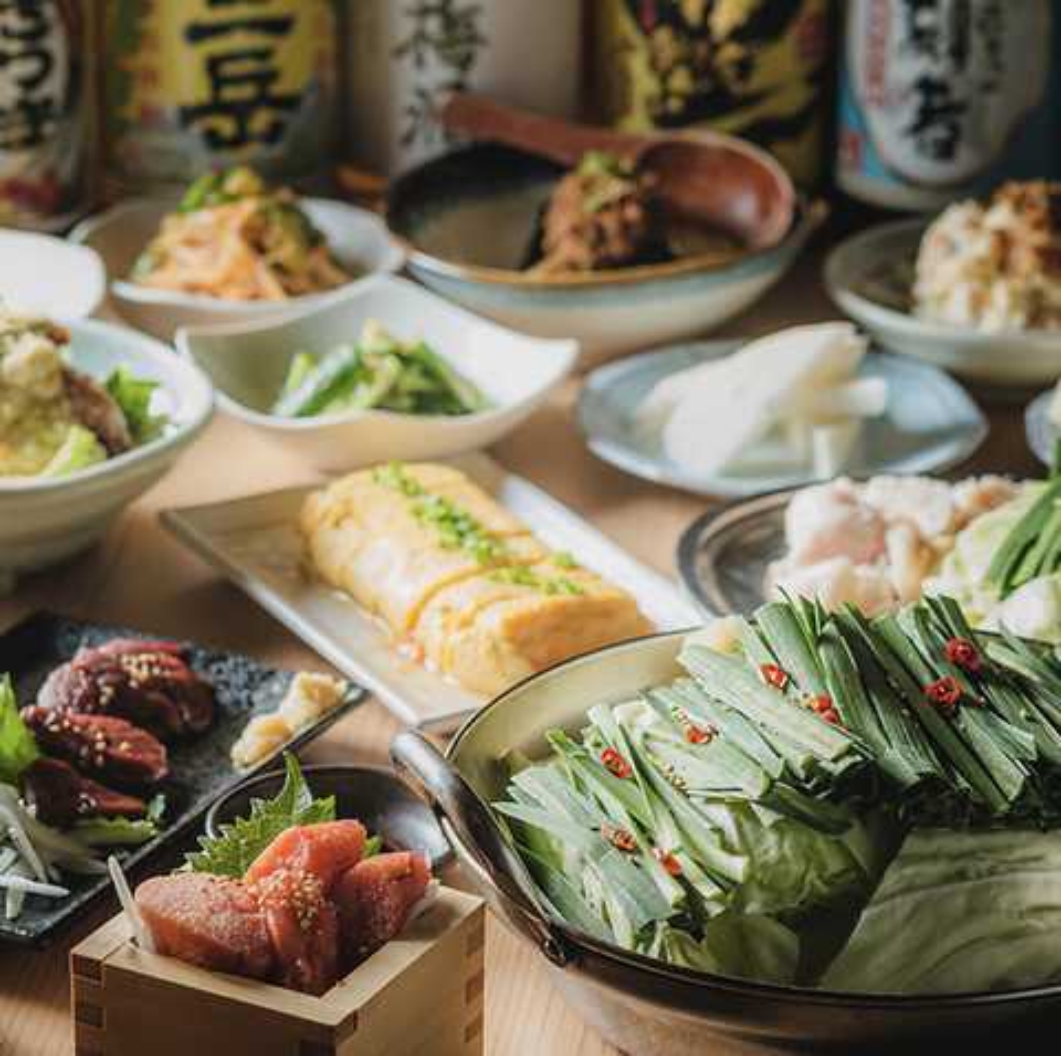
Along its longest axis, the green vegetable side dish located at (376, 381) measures eight centimetres.
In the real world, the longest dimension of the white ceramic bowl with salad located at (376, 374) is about fifteen centimetres.
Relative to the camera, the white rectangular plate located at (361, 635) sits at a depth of seventy-six centimetres.
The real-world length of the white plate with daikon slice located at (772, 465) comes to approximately fifteen centimetres.
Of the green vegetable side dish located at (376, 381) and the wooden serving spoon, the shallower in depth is the green vegetable side dish.
